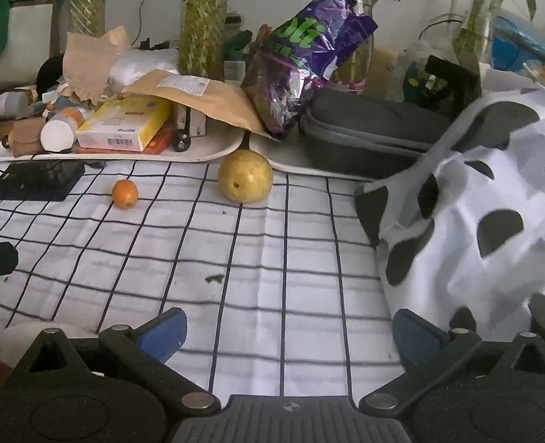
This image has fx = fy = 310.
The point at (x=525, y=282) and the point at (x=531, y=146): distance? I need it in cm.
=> 14.6 cm
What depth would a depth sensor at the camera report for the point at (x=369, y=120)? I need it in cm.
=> 31.7 cm
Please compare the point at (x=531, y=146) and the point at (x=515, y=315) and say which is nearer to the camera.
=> The point at (x=515, y=315)
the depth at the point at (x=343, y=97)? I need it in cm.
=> 36.5 cm
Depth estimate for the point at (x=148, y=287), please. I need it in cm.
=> 23.5 cm
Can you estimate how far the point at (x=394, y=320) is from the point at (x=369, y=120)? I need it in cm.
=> 25.4 cm
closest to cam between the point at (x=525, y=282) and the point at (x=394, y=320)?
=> The point at (x=394, y=320)
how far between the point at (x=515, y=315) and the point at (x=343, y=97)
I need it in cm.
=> 31.0 cm
